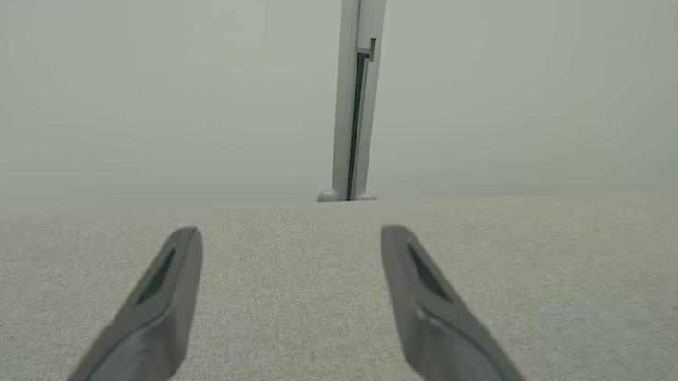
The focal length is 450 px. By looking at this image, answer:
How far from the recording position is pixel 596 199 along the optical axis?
1.776ft

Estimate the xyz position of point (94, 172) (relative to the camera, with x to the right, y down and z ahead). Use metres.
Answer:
(-0.414, -0.030, 0.738)

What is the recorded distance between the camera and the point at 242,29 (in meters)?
0.695

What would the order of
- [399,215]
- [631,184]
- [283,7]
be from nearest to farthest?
[399,215]
[283,7]
[631,184]

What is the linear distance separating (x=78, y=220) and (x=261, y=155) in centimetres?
38.3

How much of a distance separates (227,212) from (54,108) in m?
0.431

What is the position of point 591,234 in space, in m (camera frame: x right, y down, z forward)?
(0.235, 0.042, 0.440)

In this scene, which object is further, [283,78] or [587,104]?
[587,104]

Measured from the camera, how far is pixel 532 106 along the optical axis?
2.699ft

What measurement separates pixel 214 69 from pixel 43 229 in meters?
0.386

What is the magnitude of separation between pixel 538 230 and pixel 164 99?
1.868 feet

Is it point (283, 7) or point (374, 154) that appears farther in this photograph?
point (374, 154)

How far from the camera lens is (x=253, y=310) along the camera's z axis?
0.302 m

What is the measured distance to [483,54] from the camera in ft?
2.521

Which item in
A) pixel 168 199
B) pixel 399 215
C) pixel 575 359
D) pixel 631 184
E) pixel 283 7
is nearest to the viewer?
pixel 575 359

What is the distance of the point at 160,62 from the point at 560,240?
597 mm

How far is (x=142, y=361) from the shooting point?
68 mm

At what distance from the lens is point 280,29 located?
0.705 m

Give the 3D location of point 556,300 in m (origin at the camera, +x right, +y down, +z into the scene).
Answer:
(0.154, 0.079, 0.333)

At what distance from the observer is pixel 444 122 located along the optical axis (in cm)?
80.7

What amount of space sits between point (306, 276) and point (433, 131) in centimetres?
53.1

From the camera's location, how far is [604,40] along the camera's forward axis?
795 mm
